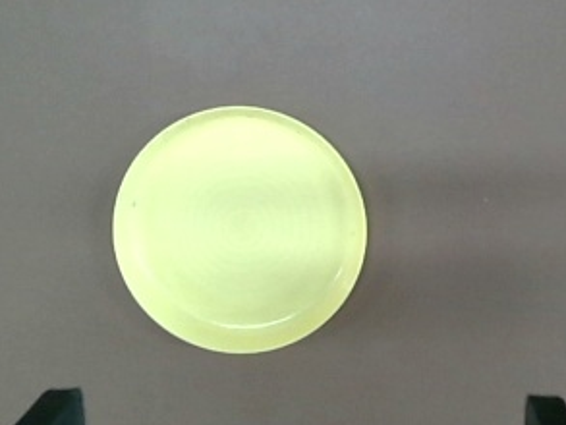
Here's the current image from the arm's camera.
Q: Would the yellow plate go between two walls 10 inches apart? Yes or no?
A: yes
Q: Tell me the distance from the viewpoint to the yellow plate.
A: 22.1 inches.
